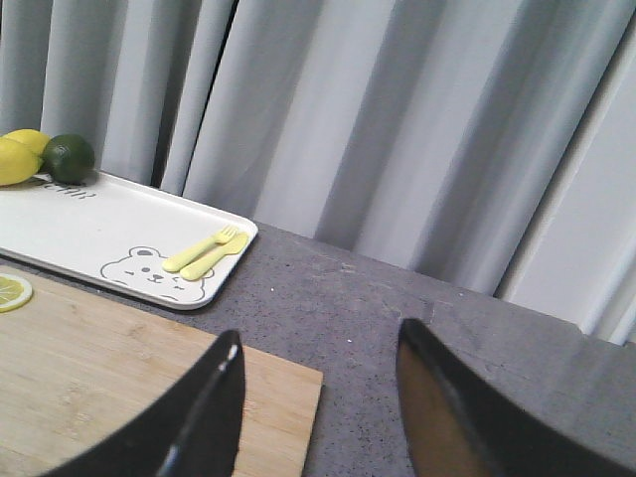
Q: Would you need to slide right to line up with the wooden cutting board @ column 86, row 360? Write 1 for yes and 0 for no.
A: 0
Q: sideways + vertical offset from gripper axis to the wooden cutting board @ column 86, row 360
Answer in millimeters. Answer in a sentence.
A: The gripper should go 185 millimeters to the left and 165 millimeters down.
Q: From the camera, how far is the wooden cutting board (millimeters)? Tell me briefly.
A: Looks like 391 millimeters.
